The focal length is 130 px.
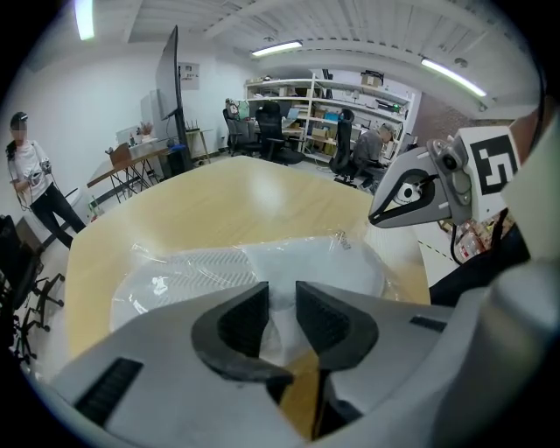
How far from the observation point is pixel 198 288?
0.382 ft

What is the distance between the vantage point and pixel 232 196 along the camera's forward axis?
25.8cm

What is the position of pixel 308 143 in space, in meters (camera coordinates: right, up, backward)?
(0.711, 1.956, -3.127)

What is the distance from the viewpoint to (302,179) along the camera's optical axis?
0.35 meters

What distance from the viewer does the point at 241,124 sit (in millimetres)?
1826

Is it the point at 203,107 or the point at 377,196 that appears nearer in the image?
the point at 377,196

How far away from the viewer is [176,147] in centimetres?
115.1

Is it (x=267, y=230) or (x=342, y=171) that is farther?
(x=342, y=171)

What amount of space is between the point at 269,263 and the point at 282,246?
0.03m

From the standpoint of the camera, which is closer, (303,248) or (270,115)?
(303,248)

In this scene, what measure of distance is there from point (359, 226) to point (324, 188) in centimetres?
13.9

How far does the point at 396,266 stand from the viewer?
15.3 centimetres

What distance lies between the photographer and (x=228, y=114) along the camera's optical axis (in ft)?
5.46

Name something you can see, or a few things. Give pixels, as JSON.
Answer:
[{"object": "bag", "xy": [158, 281]}]

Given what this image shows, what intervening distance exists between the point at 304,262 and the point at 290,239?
52 millimetres

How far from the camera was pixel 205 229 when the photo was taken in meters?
0.18

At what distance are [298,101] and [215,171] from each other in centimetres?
347.1

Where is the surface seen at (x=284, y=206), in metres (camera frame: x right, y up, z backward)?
(0.007, 0.024, -0.246)
